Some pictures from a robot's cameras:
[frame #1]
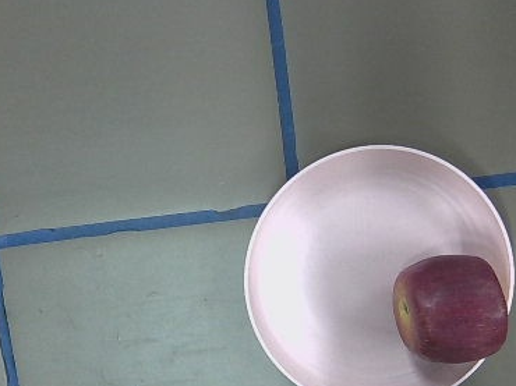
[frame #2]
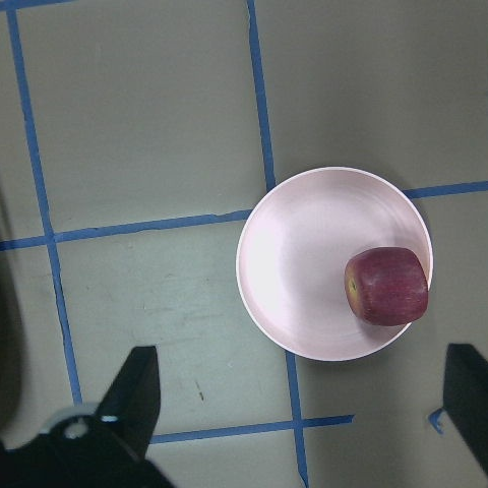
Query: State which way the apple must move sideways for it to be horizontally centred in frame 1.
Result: left
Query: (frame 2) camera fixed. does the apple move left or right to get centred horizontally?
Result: left
